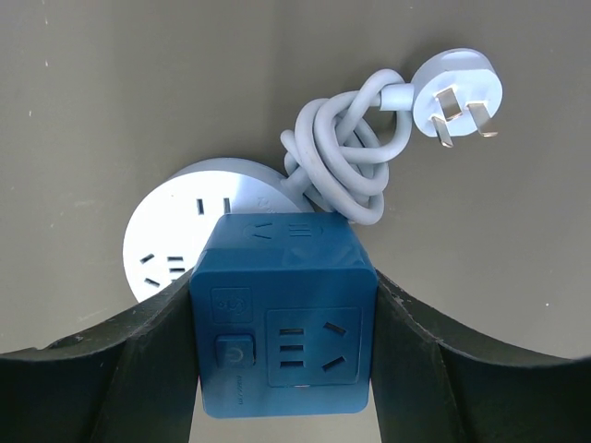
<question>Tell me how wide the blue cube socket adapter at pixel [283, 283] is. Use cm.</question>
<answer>approximately 5.6 centimetres</answer>
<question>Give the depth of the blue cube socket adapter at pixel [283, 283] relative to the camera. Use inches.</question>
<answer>approximately 4.4 inches</answer>
